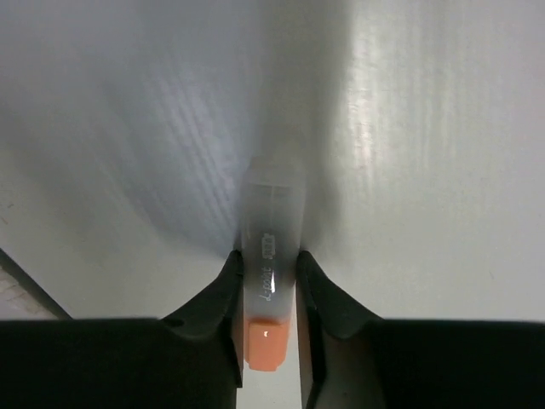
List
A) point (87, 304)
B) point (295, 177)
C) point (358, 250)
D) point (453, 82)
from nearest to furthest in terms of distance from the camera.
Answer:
point (453, 82)
point (295, 177)
point (358, 250)
point (87, 304)

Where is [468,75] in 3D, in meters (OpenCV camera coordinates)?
(0.058, -0.041, 0.101)

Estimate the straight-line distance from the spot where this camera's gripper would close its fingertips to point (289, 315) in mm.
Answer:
29

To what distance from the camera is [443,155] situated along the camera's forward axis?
0.386 feet

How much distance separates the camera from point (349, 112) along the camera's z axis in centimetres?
10.9

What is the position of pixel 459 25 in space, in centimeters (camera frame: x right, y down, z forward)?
(5.1, -5.2, 9.3)

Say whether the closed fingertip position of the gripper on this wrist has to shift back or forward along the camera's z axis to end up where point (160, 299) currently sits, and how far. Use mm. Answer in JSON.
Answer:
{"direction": "forward", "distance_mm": 20}

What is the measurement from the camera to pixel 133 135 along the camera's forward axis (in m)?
0.12

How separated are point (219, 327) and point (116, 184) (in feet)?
0.27

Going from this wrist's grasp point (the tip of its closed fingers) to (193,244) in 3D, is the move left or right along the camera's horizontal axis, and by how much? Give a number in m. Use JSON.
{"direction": "left", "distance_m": 0.034}

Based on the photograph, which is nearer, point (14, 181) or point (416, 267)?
point (14, 181)

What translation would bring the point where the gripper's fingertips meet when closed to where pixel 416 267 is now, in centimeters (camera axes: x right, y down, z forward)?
(6.6, 0.5, 0.3)

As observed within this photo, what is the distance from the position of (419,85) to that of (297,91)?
0.124 ft

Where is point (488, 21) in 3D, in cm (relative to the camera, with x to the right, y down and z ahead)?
(5.9, -5.2, 9.3)

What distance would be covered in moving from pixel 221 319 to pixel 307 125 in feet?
0.22

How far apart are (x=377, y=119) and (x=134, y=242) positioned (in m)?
0.11

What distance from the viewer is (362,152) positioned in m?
0.12

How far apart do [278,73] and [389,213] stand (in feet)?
0.23

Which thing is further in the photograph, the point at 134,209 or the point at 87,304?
the point at 87,304

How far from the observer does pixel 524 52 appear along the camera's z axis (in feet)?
0.32

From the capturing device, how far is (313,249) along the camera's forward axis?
14.6 cm

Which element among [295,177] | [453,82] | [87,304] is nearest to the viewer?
[453,82]

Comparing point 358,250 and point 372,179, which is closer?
point 372,179

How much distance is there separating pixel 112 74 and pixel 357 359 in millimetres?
106

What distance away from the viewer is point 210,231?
141mm

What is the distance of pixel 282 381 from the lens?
0.22 meters

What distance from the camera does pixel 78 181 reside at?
5.02 inches
